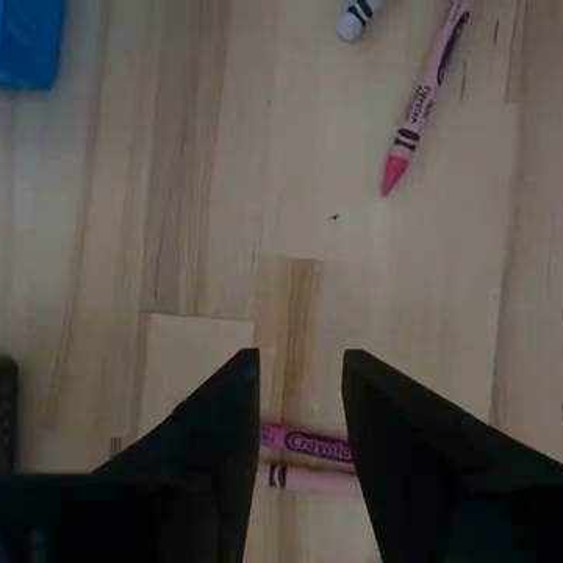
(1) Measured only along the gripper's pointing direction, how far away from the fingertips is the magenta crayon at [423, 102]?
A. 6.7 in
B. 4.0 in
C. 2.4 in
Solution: B.
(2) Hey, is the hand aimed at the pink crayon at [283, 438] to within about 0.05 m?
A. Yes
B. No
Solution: B.
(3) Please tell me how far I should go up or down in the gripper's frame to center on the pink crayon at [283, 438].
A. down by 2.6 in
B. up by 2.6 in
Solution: A.
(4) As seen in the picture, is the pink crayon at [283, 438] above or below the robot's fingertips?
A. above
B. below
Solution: B.
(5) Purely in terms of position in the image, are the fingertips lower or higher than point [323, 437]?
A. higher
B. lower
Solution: A.
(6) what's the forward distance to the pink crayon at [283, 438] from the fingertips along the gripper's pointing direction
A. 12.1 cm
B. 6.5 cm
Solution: B.
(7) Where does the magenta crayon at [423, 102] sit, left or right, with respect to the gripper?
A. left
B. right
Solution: B.
